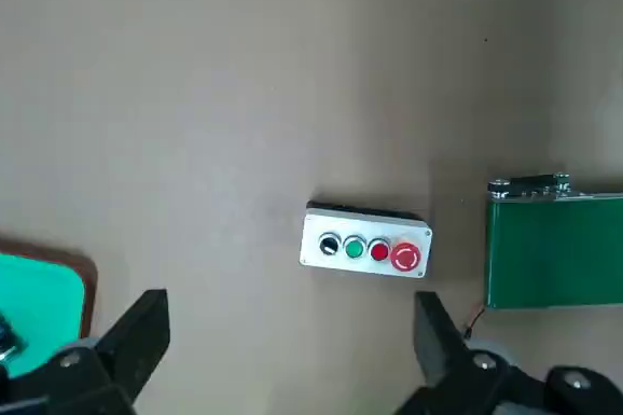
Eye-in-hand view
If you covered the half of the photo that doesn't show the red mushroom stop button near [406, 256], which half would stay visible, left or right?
right
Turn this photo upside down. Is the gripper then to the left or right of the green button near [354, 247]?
right
